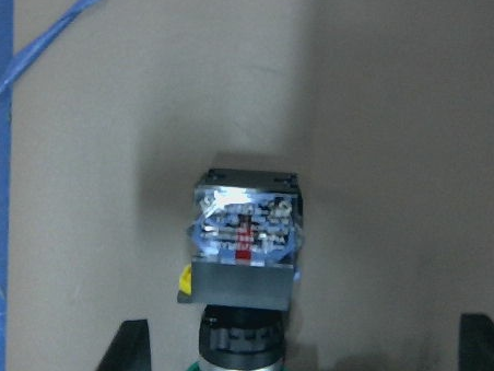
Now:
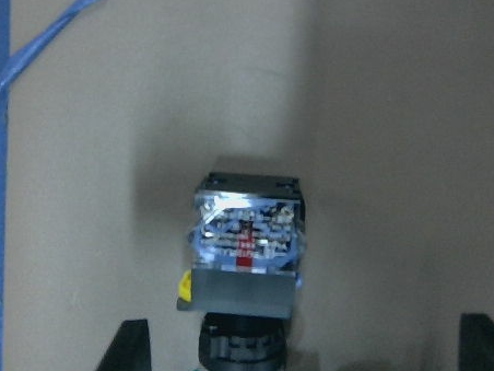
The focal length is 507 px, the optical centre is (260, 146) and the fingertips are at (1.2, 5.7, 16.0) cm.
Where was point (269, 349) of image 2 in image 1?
[268, 341]
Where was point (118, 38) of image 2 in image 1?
[120, 38]
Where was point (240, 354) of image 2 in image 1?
[240, 345]
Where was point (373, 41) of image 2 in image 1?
[368, 40]
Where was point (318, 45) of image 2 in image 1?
[314, 45]
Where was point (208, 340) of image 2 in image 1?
[208, 332]
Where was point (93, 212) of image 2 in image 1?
[95, 208]
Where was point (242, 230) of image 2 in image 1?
[240, 224]
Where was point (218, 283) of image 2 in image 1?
[217, 276]
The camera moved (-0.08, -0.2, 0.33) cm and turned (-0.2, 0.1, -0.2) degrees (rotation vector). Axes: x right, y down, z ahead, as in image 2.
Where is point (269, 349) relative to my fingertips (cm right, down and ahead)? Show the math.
In image 1: (268, 341)
Lens distortion: small
With the camera's turn undone = (268, 341) rotated by (0.2, -0.1, 0.2) degrees = (266, 339)
Parallax in y = 339 - 349 = -10 px
Pixels from centre = 339 - 146 = 193 px
Depth = (focal length * move down - pixels from centre * move ahead) / parallax = (507 * (-0.2) - 193 * 0.33) / (-10) = (-101.4 - 63.69) / (-10) = -165.09 / (-10) = 16.5 cm
Right of the camera = (x - centre x) * depth / focal length = (269 - 260) * 16.5 / 507 = 0.3 cm
Down from the camera = (y - centre y) * depth / focal length = (349 - 146) * 16.5 / 507 = 6.6 cm
Offset = (right, down, depth) - fingertips = (0.3, 6.6, 16.5) - (1.2, 5.7, 16.0) = (-0.9, 0.9, 0.5) cm
Would closing now pinch that exact spot? yes
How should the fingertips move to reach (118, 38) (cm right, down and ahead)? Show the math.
In image 1: (120, 38)
Lens distortion: small
With the camera's turn undone = (120, 38) rotated by (0.2, -0.1, 0.2) degrees = (119, 36)
Parallax in y = 36 - 38 = -2 px, too small to triangulate
Depth ~ 17.8 cm
Right of the camera = (x - centre x) * depth / focal length = (118 - 260) * 17.8 / 507 = -5.0 cm
Down from the camera = (y - centre y) * depth / focal length = (38 - 146) * 17.8 / 507 = -3.8 cm
Offset = (right, down, depth) - fingertips = (-5.0, -3.8, 17.8) - (1.2, 5.7, 16.0) = (-6.2, -9.5, 1.8) cm
Would closing now pinch that exact spot? no
